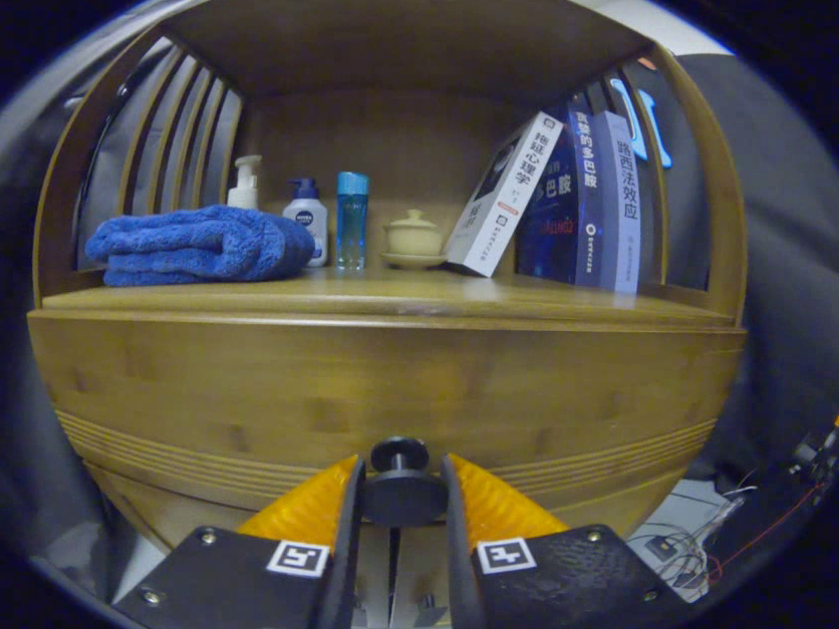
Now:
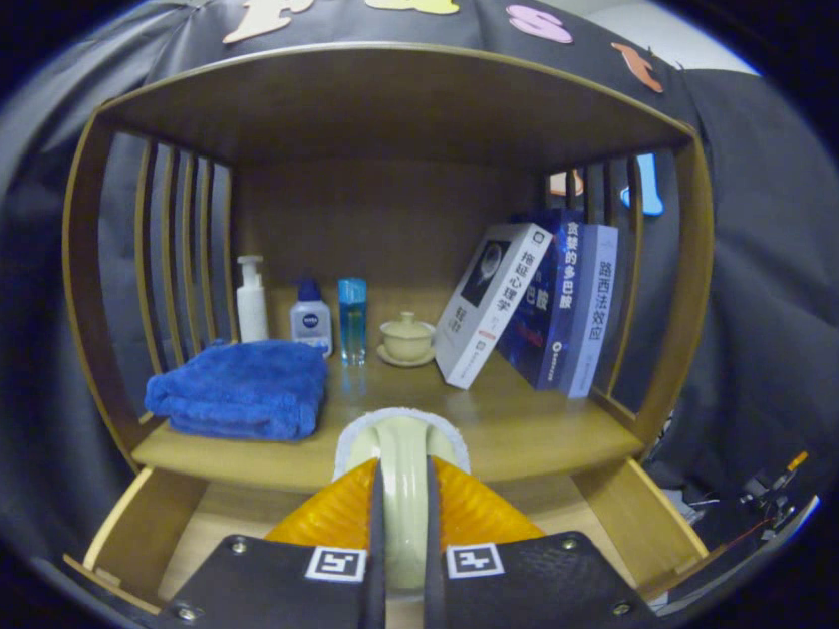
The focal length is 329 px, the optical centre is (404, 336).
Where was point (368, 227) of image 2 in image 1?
[375, 146]
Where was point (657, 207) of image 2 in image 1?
[667, 160]
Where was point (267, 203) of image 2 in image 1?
[275, 128]
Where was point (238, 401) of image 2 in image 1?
[189, 220]
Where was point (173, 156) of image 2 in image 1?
[195, 68]
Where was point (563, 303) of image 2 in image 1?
[588, 182]
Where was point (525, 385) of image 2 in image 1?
[560, 283]
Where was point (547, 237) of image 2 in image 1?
[558, 124]
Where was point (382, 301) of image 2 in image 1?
[388, 211]
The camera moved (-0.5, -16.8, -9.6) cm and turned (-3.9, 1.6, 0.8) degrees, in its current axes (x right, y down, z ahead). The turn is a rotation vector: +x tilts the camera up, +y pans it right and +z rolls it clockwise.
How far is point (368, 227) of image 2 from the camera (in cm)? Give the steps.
Same point in image 1: (375, 146)
Lens distortion: too large to triangulate
Depth by eye ~ 50.4 cm
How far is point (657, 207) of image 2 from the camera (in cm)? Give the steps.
Same point in image 1: (667, 160)
Lens distortion: too large to triangulate
Depth by eye ~ 55.8 cm
